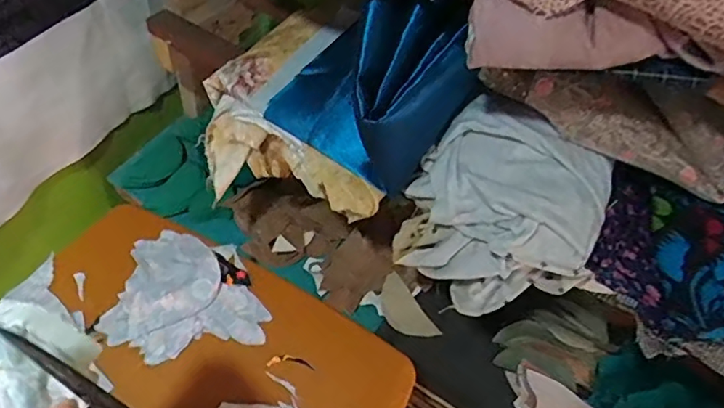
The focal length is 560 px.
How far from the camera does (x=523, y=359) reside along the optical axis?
770 mm

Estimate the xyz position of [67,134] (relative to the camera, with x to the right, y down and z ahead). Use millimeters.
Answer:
(-479, -113, 875)

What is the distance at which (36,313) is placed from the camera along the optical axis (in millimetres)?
294

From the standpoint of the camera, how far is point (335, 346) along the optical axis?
2.373 feet

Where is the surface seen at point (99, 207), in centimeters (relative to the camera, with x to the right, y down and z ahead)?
(-49.3, 0.7, 100.9)

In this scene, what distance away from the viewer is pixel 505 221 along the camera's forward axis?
21.65 inches

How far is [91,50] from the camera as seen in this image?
0.837 meters

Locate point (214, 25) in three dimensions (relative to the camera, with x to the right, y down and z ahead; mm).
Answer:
(-236, -285, 882)

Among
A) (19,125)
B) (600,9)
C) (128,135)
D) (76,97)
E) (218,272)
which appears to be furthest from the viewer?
(128,135)

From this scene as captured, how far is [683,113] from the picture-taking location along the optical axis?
0.524 m

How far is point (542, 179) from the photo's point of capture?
555 mm

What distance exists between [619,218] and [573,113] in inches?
4.91

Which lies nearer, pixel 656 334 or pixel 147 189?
pixel 656 334

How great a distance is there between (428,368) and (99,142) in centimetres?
68.5

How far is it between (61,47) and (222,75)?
12.14 inches

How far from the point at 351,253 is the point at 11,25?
559 mm

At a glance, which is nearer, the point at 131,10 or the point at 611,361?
the point at 611,361

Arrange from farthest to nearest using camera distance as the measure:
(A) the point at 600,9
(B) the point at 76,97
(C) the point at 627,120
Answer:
(B) the point at 76,97 > (C) the point at 627,120 > (A) the point at 600,9

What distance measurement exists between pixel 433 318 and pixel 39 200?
689 millimetres

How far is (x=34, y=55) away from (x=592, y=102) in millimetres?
705

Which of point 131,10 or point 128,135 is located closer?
point 131,10

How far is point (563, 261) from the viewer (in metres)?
0.544

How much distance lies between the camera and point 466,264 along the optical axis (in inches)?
23.43
